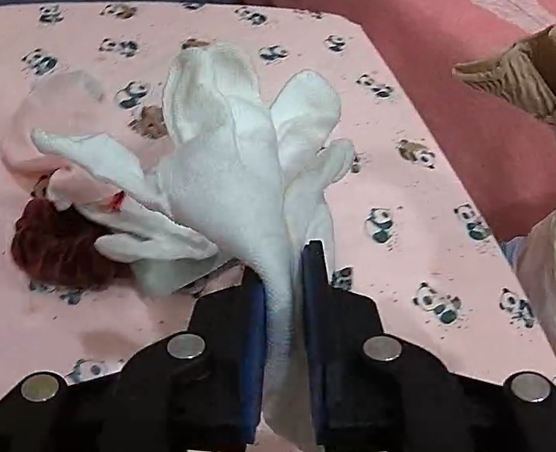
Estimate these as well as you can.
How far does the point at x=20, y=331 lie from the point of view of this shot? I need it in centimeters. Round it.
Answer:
Close to 24 centimeters.
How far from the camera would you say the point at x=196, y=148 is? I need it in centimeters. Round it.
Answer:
I'd say 12 centimeters.
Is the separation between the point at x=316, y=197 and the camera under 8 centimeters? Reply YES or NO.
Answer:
NO
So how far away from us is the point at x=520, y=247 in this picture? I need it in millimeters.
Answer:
416 millimeters or so.
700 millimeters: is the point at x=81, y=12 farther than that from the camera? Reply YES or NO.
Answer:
NO
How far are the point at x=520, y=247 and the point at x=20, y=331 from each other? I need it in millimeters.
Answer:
Best guess: 414 millimeters.
